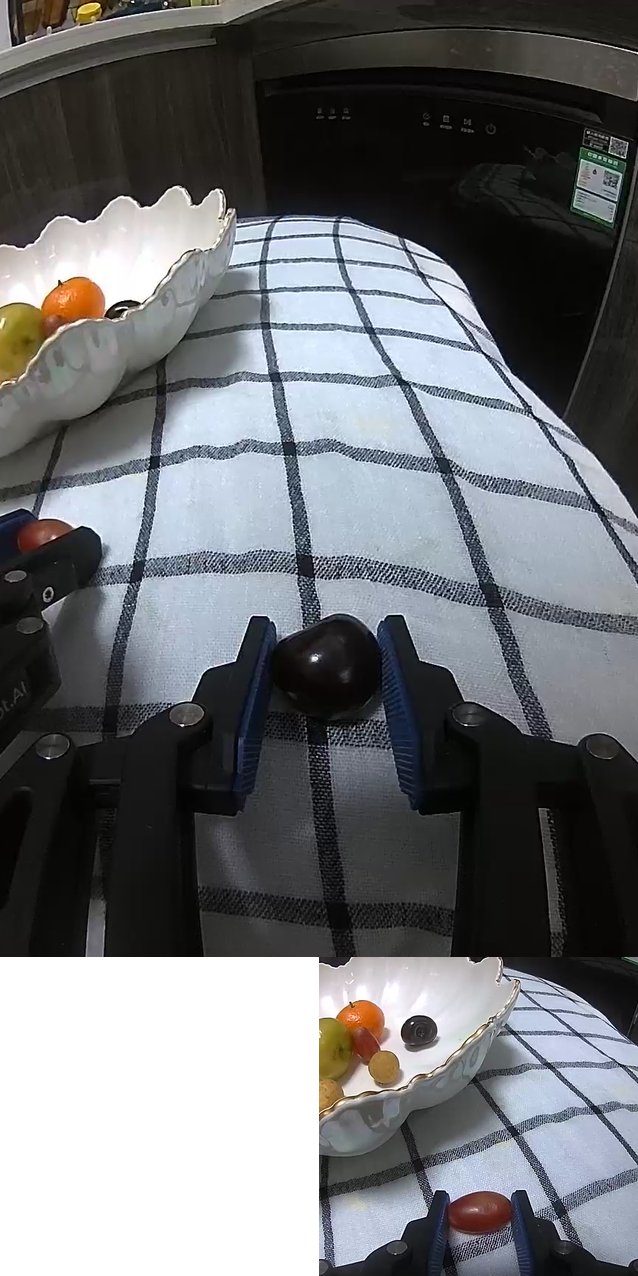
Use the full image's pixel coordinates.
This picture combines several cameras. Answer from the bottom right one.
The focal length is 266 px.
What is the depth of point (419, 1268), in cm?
7.3
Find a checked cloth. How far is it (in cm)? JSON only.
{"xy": [570, 1113], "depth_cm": 16.4}
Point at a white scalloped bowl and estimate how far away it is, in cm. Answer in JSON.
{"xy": [439, 979], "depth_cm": 22.8}
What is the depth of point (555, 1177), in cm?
13.7
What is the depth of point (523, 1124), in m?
0.161
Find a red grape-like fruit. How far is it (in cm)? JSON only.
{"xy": [365, 1043], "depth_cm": 17.8}
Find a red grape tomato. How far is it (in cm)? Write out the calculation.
Pixel: (479, 1212)
Edge pixels: (480, 1191), (480, 1234)
Size in the image = 1234 - 1191 = 43 px
Actual size: about 2.0 cm
Depth = focal length * actual size / size in the image = 266 * 2.0 / 43 = 12.4 cm
